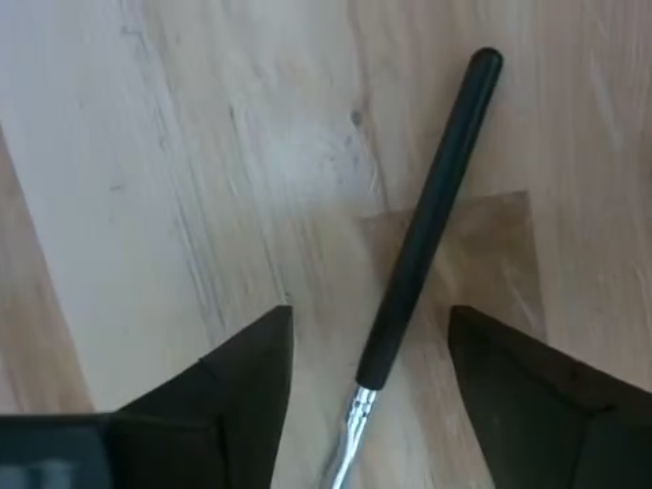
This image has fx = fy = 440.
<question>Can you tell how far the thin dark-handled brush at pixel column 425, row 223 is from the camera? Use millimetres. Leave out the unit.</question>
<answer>98</answer>
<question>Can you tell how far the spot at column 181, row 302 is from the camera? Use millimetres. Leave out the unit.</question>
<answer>119</answer>
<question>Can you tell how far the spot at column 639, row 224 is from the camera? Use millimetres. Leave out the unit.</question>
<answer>93</answer>
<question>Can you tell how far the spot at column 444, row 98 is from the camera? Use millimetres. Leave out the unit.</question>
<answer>95</answer>
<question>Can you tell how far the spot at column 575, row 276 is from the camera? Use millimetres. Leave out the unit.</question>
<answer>97</answer>
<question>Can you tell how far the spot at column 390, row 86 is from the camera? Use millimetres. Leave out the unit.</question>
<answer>97</answer>
